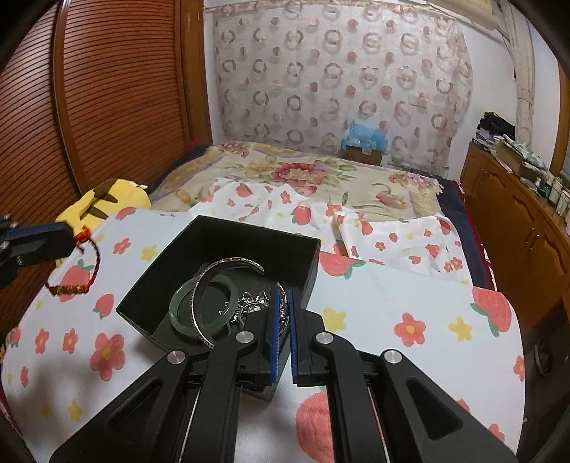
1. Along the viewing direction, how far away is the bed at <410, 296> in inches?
Looks like 7.8 in.
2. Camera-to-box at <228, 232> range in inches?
That's 8.2 in.
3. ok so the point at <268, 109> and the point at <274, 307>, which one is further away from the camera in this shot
My answer is the point at <268, 109>.
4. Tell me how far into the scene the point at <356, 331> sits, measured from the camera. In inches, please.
6.9 in or so.
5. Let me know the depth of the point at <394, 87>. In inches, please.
Its depth is about 51.3 in.
